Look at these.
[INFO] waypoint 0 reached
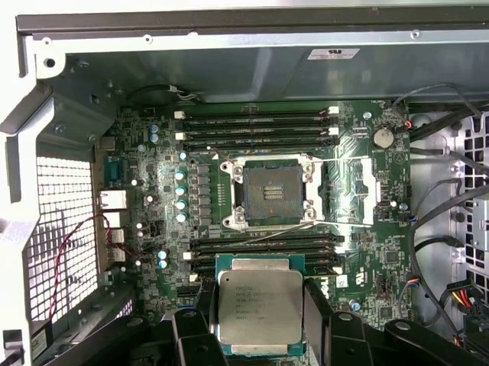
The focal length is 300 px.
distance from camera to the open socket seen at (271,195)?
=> approx. 30.4 centimetres
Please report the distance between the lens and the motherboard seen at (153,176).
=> approx. 30.3 centimetres
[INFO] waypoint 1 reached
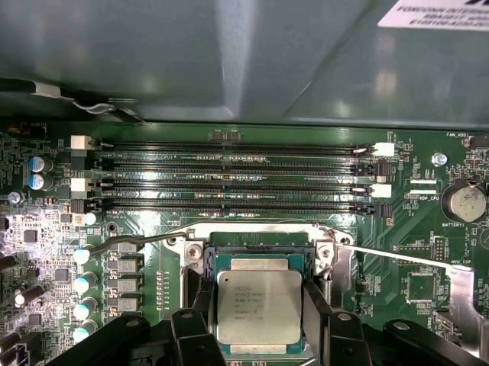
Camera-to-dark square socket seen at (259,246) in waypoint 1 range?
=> approx. 16.4 centimetres
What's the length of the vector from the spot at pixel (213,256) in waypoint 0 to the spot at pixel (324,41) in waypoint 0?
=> approx. 21.6 centimetres
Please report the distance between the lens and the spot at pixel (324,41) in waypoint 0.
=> approx. 15.6 centimetres
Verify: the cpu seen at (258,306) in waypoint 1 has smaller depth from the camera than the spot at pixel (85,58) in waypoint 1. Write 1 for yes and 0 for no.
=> 0
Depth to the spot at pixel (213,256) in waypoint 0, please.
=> approx. 30.0 centimetres
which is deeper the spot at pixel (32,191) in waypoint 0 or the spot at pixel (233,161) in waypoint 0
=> the spot at pixel (233,161) in waypoint 0
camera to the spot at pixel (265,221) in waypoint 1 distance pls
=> approx. 16.5 centimetres
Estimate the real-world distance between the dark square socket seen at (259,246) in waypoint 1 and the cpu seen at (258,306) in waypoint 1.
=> approx. 3.1 centimetres
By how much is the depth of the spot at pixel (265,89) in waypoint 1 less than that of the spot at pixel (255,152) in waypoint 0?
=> 19.7 centimetres
